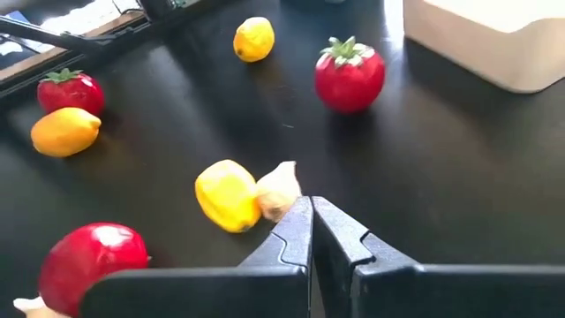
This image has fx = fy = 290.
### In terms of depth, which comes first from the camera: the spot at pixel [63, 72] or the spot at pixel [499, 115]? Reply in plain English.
The nearer to the camera, of the spot at pixel [63, 72] and the spot at pixel [499, 115], is the spot at pixel [499, 115].

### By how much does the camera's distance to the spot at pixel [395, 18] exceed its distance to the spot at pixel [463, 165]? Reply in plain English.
The depth of the spot at pixel [395, 18] exceeds that of the spot at pixel [463, 165] by 140 millimetres.

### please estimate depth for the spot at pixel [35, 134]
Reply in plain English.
From the look of it, the spot at pixel [35, 134] is 344 millimetres from the camera.

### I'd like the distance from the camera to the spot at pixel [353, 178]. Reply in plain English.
From the look of it, the spot at pixel [353, 178] is 258 millimetres from the camera.

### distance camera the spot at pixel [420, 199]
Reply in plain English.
The spot at pixel [420, 199] sits 234 millimetres from the camera.

